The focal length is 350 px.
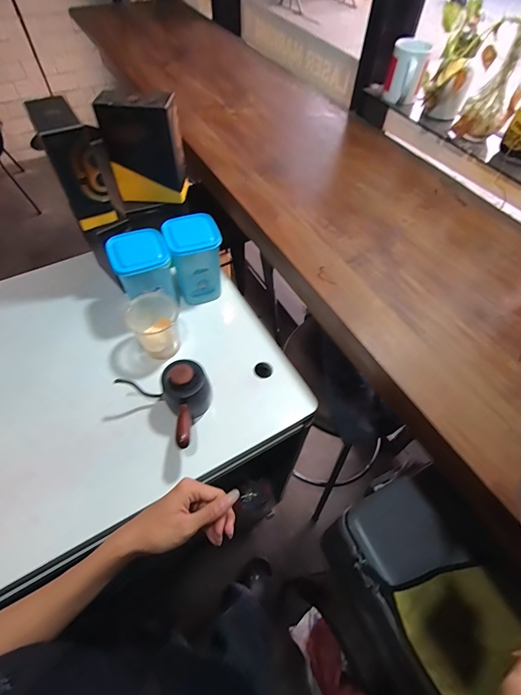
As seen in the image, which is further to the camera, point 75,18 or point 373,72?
point 75,18

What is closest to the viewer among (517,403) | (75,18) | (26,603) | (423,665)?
(26,603)

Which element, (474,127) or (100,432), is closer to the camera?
(100,432)

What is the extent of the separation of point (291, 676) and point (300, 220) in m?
1.25

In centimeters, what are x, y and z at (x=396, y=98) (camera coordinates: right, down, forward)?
(29.2, -53.6, 74.7)

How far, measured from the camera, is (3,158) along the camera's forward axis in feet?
6.64

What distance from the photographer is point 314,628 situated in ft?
3.34

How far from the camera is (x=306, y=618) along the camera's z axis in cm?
108.8

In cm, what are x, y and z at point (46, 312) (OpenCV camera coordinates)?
(-43.7, -7.0, 71.0)

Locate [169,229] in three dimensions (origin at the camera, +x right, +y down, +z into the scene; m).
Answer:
(-0.166, -0.216, 0.634)

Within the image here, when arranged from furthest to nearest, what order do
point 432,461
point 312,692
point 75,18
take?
point 75,18 > point 312,692 > point 432,461

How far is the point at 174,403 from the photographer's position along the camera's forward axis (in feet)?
1.77

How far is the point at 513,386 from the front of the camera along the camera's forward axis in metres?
0.45

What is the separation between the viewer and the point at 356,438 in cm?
73.7

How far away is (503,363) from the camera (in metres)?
0.47

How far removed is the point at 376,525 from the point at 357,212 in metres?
0.56

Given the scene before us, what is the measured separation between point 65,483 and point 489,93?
99.2 cm

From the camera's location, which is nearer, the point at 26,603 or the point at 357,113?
the point at 26,603

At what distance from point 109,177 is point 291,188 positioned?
13.38 inches

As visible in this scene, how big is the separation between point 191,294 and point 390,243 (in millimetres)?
381

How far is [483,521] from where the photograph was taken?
56.4 cm

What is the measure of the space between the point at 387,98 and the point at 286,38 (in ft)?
1.88

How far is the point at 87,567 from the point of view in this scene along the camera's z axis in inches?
14.32
